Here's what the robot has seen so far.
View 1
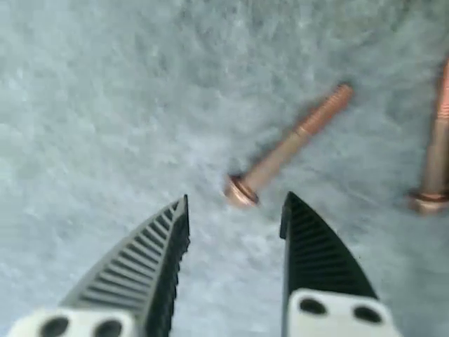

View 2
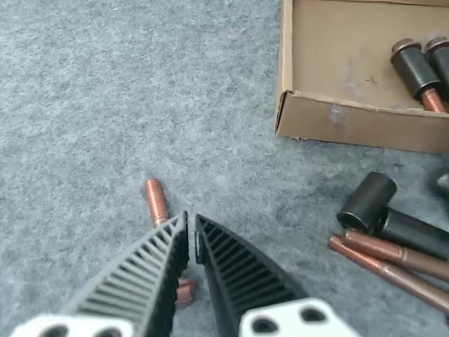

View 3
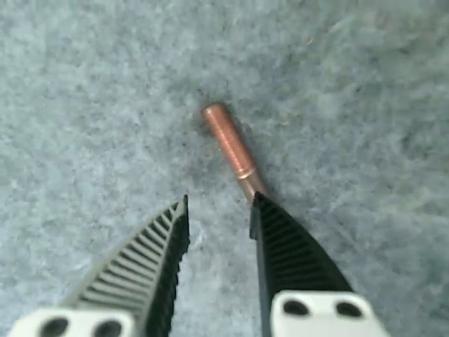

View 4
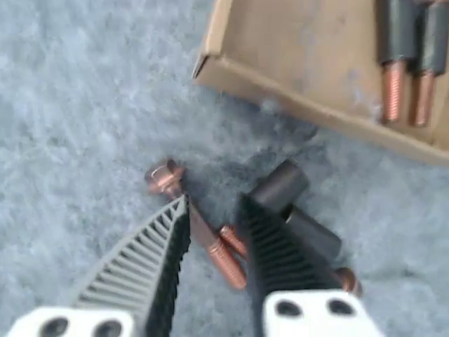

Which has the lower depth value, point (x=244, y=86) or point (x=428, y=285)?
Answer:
Point (x=244, y=86).
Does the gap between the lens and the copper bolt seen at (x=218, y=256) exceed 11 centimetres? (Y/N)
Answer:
Y.
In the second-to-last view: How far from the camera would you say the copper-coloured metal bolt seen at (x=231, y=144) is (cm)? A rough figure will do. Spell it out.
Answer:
Thirteen centimetres.
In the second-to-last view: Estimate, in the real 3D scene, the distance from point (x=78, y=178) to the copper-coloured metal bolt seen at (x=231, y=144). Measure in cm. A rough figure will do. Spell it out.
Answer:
Seven centimetres.
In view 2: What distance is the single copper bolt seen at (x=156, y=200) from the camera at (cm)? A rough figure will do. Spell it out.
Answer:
Eighteen centimetres.
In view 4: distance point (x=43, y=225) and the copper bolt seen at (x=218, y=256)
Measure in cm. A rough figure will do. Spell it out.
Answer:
Eight centimetres.
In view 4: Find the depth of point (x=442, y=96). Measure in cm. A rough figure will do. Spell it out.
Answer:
Seventeen centimetres.
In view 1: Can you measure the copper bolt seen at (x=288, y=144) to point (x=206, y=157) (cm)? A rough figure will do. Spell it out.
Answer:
Four centimetres.
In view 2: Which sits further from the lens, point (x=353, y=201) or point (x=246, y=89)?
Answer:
Point (x=246, y=89).
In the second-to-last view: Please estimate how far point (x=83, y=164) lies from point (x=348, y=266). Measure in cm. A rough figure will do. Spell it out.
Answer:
Thirteen centimetres.
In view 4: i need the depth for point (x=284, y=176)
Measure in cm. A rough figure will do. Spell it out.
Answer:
Fourteen centimetres.
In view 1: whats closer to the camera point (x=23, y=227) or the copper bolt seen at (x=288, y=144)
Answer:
The copper bolt seen at (x=288, y=144).
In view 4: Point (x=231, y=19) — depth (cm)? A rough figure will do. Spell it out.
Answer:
Fifteen centimetres.
